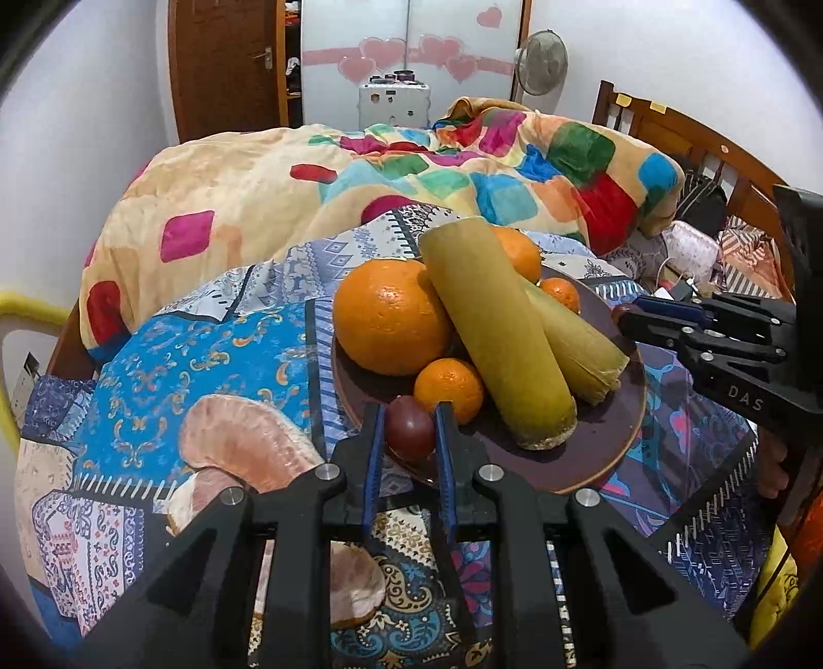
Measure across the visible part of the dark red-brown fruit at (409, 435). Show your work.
Real size ≈ 2.5 cm
Endpoints: (409, 395), (409, 461)
Size in the image = 461 - 395 = 66 px
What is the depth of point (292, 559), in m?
0.046
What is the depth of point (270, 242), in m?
0.372
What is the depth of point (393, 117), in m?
1.325
